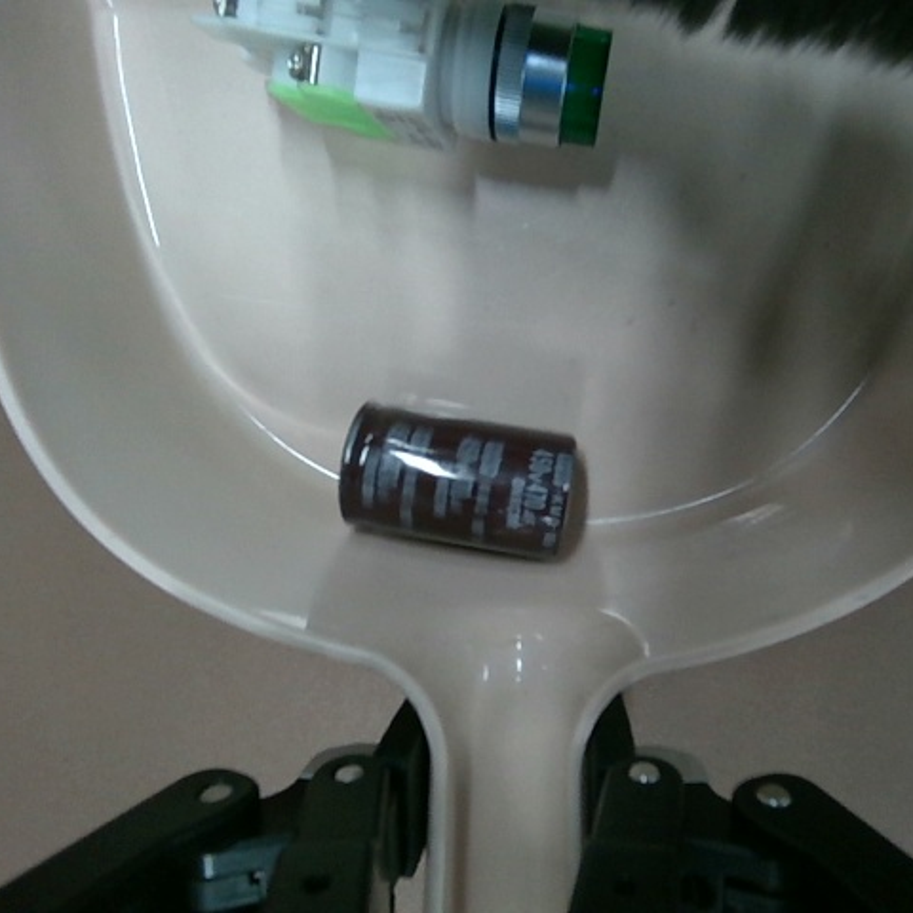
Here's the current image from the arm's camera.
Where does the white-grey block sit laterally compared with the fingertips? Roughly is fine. Left: 0.02 m.
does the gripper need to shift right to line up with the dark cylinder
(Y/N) N.
